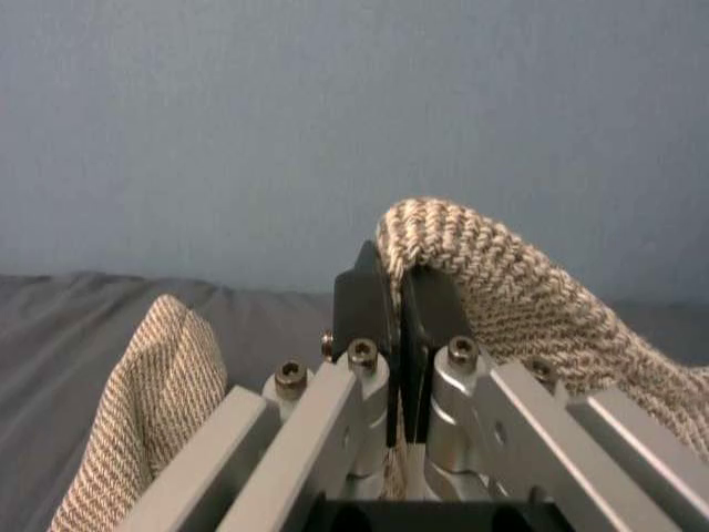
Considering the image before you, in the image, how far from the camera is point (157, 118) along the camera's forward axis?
0.476 metres

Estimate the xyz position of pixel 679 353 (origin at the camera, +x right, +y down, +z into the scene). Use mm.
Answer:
(402, 78, 436)

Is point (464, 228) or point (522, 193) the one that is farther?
point (522, 193)

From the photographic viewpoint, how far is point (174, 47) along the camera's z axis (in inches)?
17.42

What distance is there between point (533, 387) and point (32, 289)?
2.249 feet

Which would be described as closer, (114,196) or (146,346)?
(146,346)

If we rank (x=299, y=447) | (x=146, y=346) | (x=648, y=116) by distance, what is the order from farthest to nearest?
1. (x=648, y=116)
2. (x=146, y=346)
3. (x=299, y=447)

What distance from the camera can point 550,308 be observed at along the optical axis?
0.119 metres

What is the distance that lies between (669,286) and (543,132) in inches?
10.61

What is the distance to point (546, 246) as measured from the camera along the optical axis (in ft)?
1.664

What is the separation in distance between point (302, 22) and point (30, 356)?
430 mm

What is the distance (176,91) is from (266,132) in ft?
0.391

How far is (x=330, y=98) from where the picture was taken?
0.453m

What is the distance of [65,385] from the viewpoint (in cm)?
38.9

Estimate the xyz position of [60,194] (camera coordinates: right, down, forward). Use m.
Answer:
(-0.425, -0.080, 0.526)

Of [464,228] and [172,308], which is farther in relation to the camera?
[172,308]

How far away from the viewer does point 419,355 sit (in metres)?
0.093

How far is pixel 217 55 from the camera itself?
44.3cm

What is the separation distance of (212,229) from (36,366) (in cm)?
23.3

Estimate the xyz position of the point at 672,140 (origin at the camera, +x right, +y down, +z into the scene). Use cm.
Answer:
(39.8, -11.7, 44.2)

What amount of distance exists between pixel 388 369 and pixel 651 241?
571mm

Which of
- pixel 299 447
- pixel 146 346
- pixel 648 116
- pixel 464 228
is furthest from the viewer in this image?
pixel 648 116

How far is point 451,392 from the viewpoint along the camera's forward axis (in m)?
0.085
